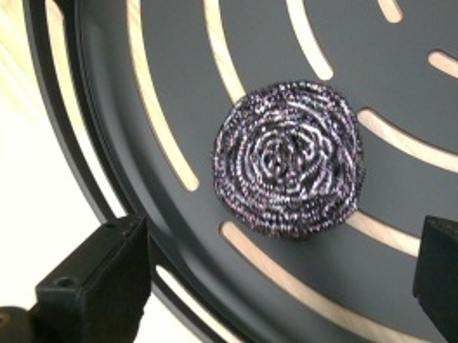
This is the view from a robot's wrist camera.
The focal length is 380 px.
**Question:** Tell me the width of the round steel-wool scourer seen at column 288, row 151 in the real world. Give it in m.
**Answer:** Probably around 0.054 m.

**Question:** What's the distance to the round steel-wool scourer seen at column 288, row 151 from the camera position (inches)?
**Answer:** Looks like 5.3 in.

